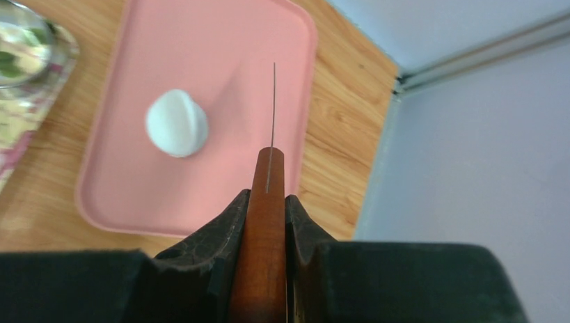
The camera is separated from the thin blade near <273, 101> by thirty-seven centimetres.
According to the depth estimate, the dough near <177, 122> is thirty centimetres from the camera.
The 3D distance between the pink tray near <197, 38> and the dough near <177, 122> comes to ten centimetres.
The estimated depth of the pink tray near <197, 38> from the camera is thirty-two centimetres.
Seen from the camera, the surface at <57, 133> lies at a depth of twenty-five centimetres.
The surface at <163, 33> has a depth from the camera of thirty centimetres.
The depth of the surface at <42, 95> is twenty-four centimetres.
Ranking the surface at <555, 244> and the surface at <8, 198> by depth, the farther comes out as the surface at <555, 244>.
